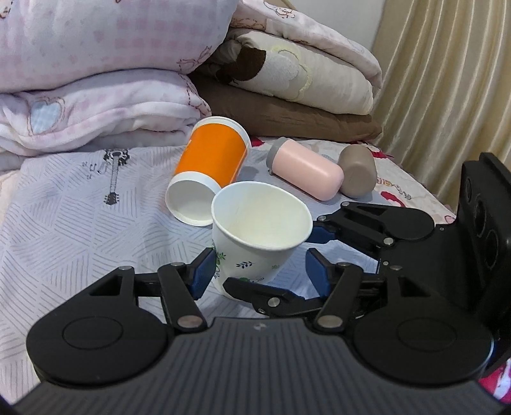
When the pink bottle is moved to the orange cup @ (215, 153), does it go right or left in the photo? Answer in JSON.
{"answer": "left"}

Would the pink bottle be too wide to fit between fingers spread 24mm apart? Answer in JSON.
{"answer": true}

Does the pink bottle have to move farther from or closer to the camera to get to the white paper cup @ (259, 222)? Answer in JSON.
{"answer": "closer"}

On the screen, which way vertically is the white paper cup @ (259, 222) from the orange cup @ (215, 153)? Up or down? Answer in JSON.
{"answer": "down"}

